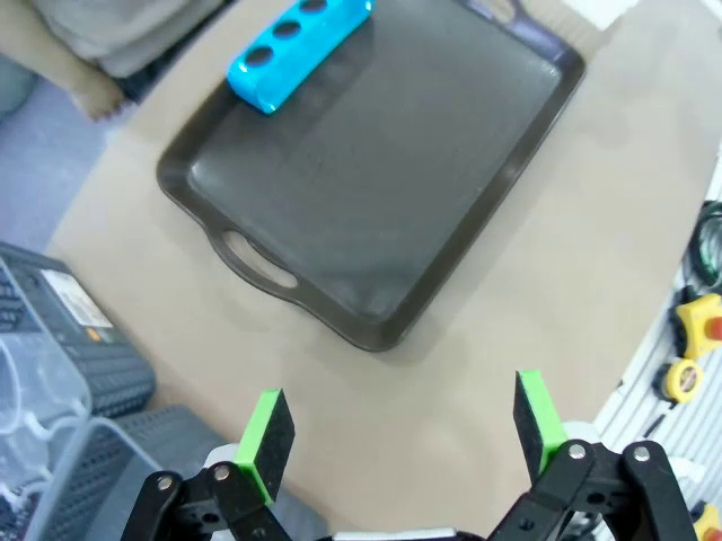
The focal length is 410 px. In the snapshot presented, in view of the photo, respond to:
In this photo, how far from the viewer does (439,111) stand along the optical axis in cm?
37.9

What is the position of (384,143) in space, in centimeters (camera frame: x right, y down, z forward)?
(1.9, -12.7, 37.8)

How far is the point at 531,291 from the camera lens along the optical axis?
36.8 centimetres

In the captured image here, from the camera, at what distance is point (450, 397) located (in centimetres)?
36.2

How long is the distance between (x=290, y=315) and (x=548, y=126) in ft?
0.995

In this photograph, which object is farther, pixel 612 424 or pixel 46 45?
pixel 612 424

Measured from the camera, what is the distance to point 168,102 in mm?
393

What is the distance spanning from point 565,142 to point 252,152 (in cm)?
32.2

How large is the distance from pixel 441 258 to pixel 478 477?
0.215 meters

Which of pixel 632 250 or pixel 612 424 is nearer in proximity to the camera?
pixel 632 250

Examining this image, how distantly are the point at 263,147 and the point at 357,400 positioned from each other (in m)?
0.258

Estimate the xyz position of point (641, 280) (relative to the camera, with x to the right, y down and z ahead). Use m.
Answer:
(0.294, 0.003, 0.366)

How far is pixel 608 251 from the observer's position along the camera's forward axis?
369 millimetres

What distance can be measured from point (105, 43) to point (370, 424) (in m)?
0.557

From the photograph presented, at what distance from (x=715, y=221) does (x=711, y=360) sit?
22.5cm

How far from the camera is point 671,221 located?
0.370 metres

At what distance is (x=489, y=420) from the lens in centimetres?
35.9

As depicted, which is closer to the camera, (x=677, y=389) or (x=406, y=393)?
(x=406, y=393)

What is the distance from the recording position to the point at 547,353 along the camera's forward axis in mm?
363

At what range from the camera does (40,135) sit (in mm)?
1380

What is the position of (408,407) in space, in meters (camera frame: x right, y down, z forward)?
(0.041, 0.120, 0.362)
